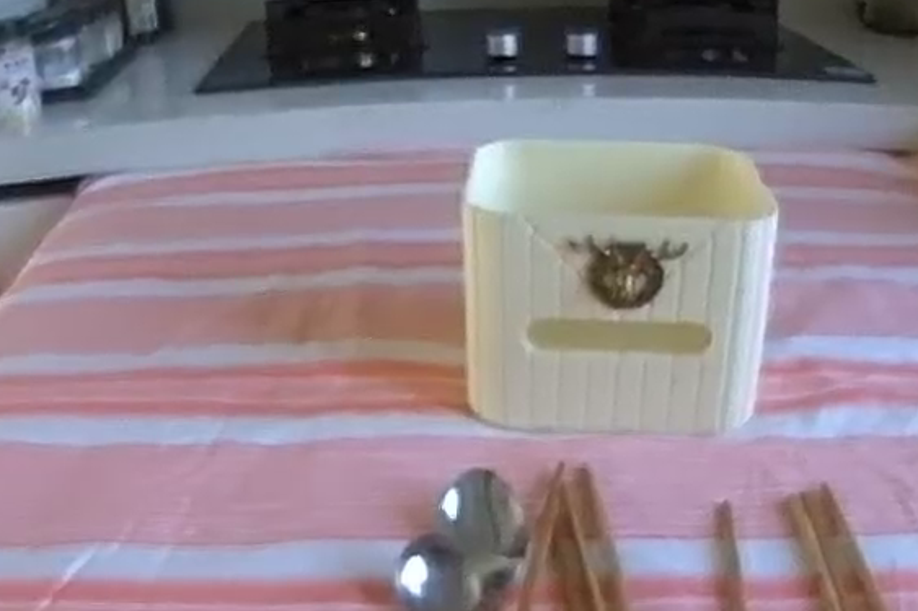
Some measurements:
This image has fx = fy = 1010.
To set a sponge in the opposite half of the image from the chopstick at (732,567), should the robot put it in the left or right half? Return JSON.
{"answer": "left"}
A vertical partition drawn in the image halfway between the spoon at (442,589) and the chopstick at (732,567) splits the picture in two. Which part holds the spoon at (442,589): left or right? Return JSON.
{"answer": "left"}
